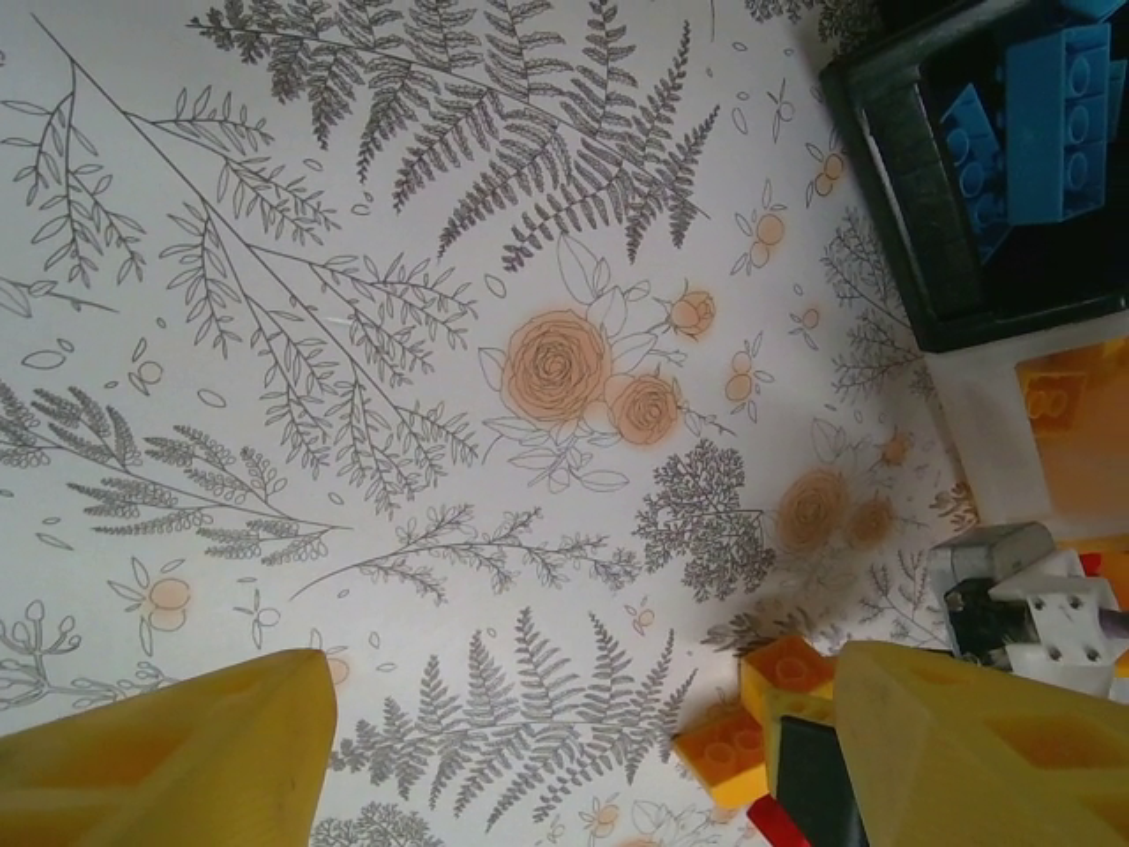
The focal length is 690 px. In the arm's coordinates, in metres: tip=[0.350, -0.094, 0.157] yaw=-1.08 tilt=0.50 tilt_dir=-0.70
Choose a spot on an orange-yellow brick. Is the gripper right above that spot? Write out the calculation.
Orange-yellow brick: pixel (789, 666)
Going straight down, the gripper lands at: (376, 427)
Gap right in the picture ~ 0.164 m
Gap up in the picture ~ -0.130 m
Picture right, in the arm's axes = (cos(yaw), sin(yaw)) = (cos(-1.08), sin(-1.08)) = (0.471, -0.882)
Picture up, in the arm's axes = (-sin(yaw), cos(yaw)) = (0.882, 0.471)
Move = gap right * picture right + gap up * picture up = 0.164 * (0.471, -0.882) + (-0.130) * (0.882, 0.471) = (-0.037, -0.206) m
Target = tip + move = (0.350, -0.094) + (-0.037, -0.206) = (0.313, -0.300) m
Distance to move = sqrt((-0.037)**2 + (-0.206)**2) = 0.209 m
Lined up (within 0.02 m)? 0.209 >= 0.02, so no
